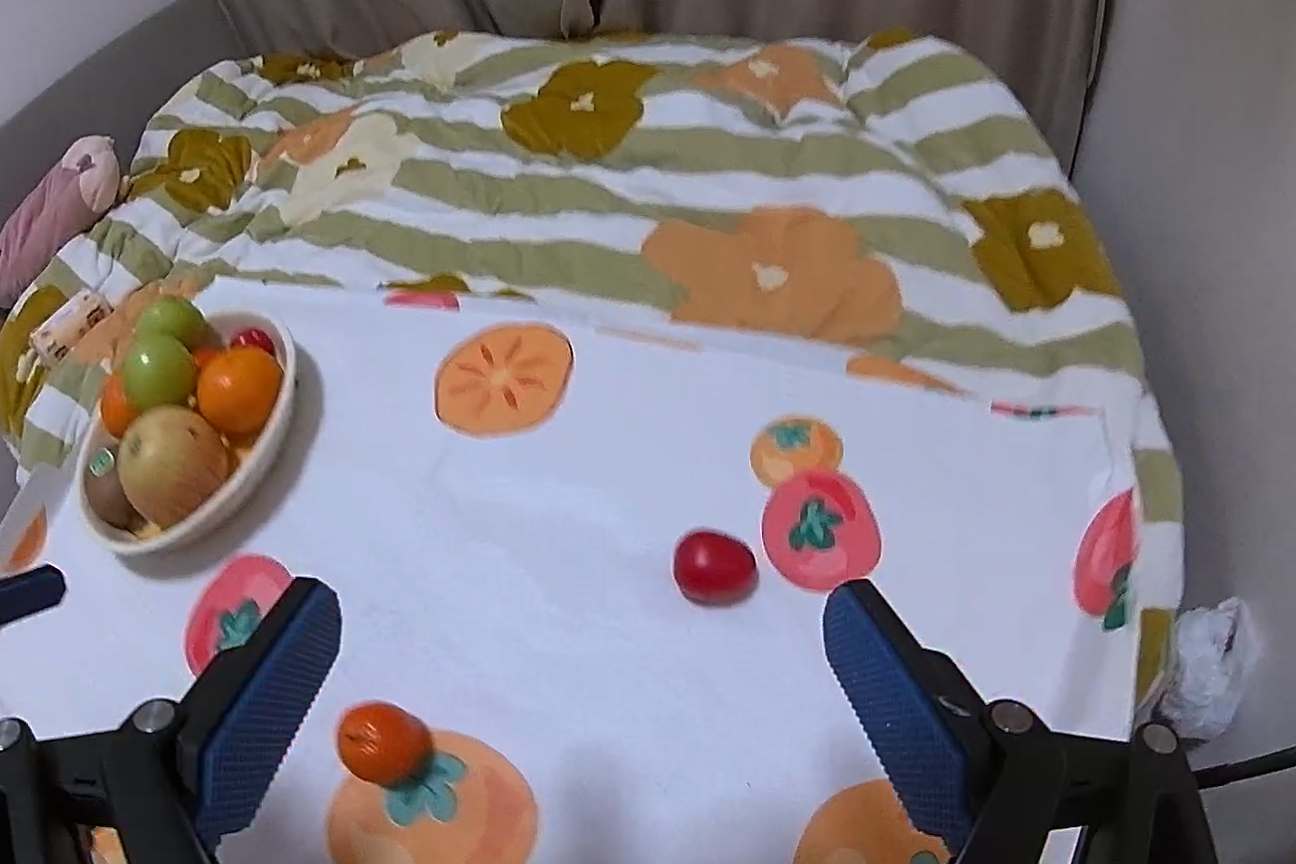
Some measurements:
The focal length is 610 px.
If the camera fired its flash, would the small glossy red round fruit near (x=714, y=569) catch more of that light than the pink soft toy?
yes

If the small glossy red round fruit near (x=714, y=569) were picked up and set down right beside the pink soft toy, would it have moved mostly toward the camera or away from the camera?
away from the camera

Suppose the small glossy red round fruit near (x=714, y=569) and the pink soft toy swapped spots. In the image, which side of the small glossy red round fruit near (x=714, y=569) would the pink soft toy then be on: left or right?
right

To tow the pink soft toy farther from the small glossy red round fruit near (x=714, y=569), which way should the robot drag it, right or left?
left

